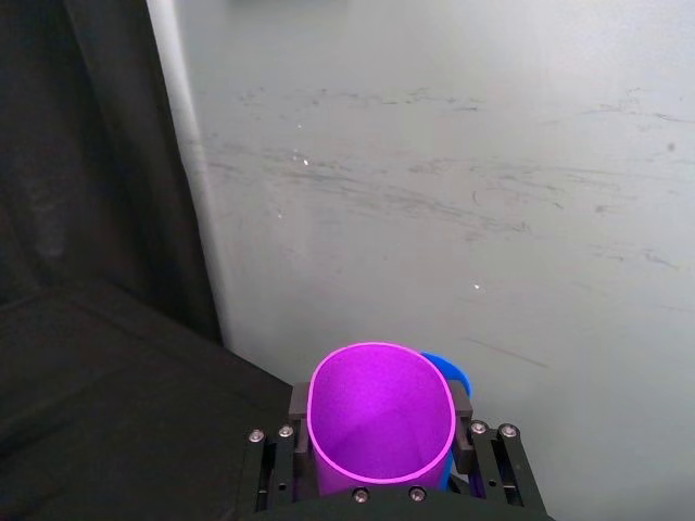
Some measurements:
Question: Find the distance between point (598,168) and the camera. Round it. Tell me briefly.
Answer: Maybe 45 cm.

Question: Judging from the image, how far is point (598,168) from point (516,396)? Round it. Answer in a sentence.
Answer: The distance is about 34 cm.

Question: Check: point (599,46) nearer than 97 cm to camera? (yes/no)
Answer: Yes

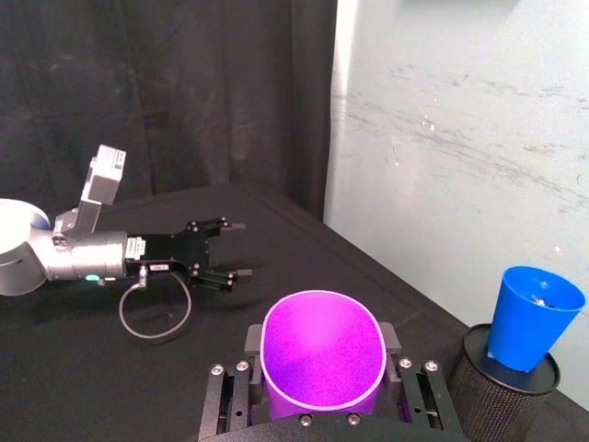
Question: Find the distance between point (98,169) and the camera. Round it. Tell me briefly.
Answer: Maybe 33 cm.

Question: Judging from the image, how far is point (546,38) from point (234,297)? Round it. Answer in a sentence.
Answer: The distance is about 65 cm.

Question: Check: point (172,316) nearer than 30 cm to camera? (yes/no)
Answer: No

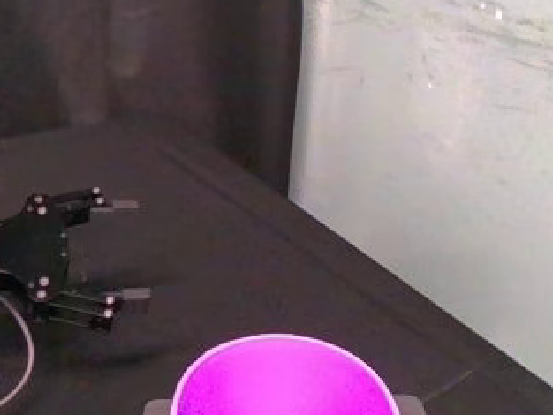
Question: Find the distance between point (11,27) and the camera. Round it. Tell me briefly.
Answer: Maybe 80 cm.

Question: Judging from the image, how far is point (442,188) from point (311,34)? Round it. Answer in a sentence.
Answer: The distance is about 34 cm.

Question: Check: point (318,92) nearer than 60 cm to camera? (yes/no)
Answer: No

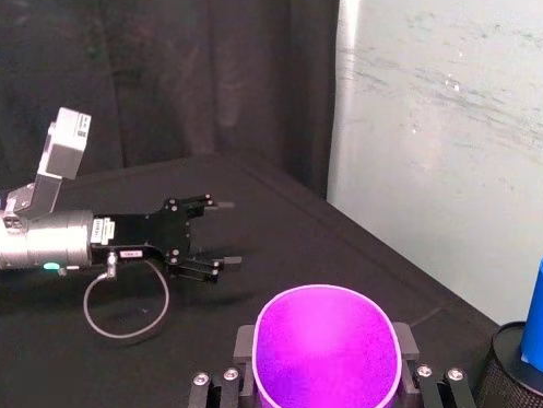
Question: Find the distance between point (101,370) and the camera. Round it. Tell me briefly.
Answer: Maybe 44 cm.

Question: Judging from the image, how far is point (538,119) from point (538,66)? Round it. Answer in a sentence.
Answer: The distance is about 8 cm.

Question: Check: point (302,45) nearer than 200 cm to camera? (yes/no)
Answer: Yes

